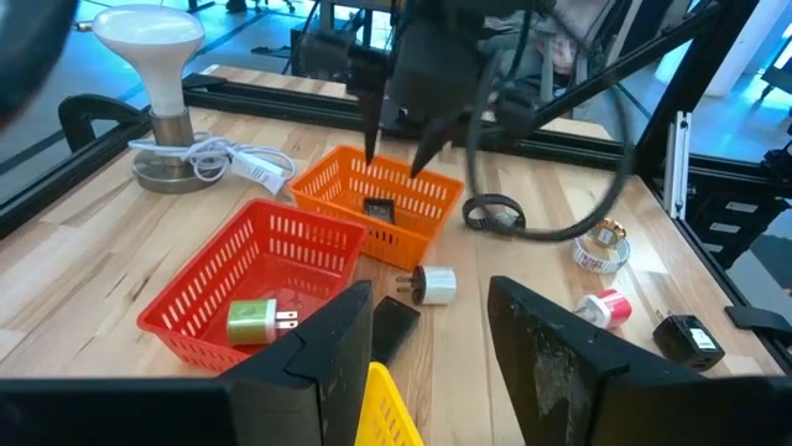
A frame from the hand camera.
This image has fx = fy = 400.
What should the robot do to move the green-and-white charger at [254, 323] to where the red basket at [198, 291] is? Give the distances along the camera's left/right, up/down and forward/back. Answer in centimetres. Use signs: + is left and down and forward.
Answer:
(4.6, -2.2, 0.9)
Going by the photo, to move the red basket at [198, 291] to where the white plug is, would you go right or left?
Answer:
right
